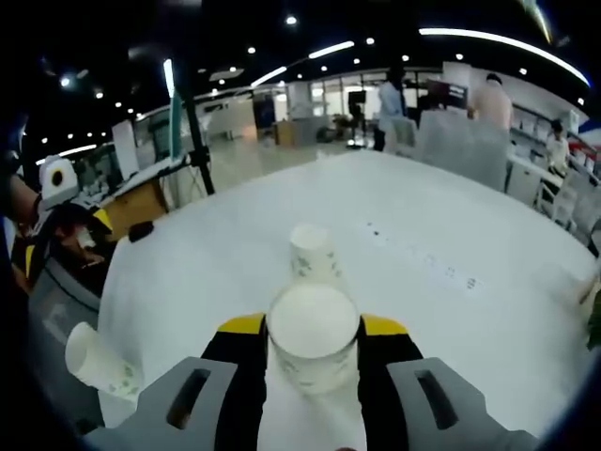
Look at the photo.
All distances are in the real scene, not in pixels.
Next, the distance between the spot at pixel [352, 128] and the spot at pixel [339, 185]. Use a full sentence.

distance from the spot at pixel [352, 128] to the spot at pixel [339, 185] is roughly 4.432 m

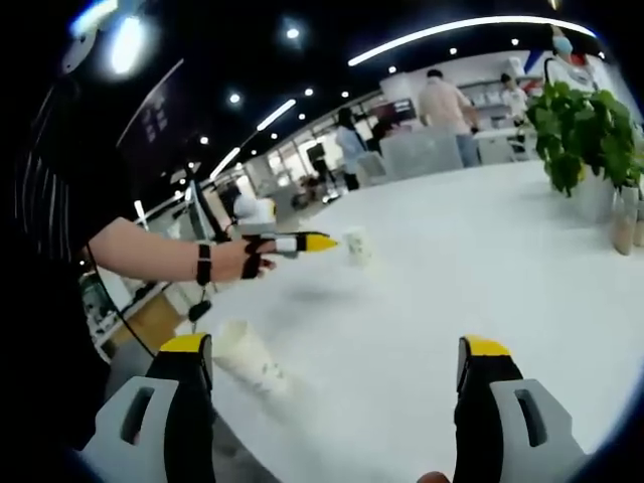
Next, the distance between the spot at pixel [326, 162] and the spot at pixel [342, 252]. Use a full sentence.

distance from the spot at pixel [326, 162] to the spot at pixel [342, 252] is roughly 4.745 m

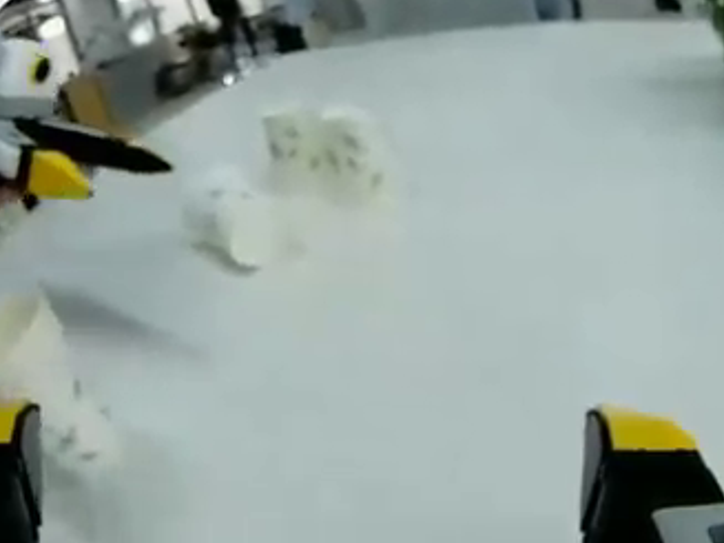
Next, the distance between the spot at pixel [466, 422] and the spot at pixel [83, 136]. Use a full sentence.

distance from the spot at pixel [466, 422] to the spot at pixel [83, 136] is roughly 0.339 m

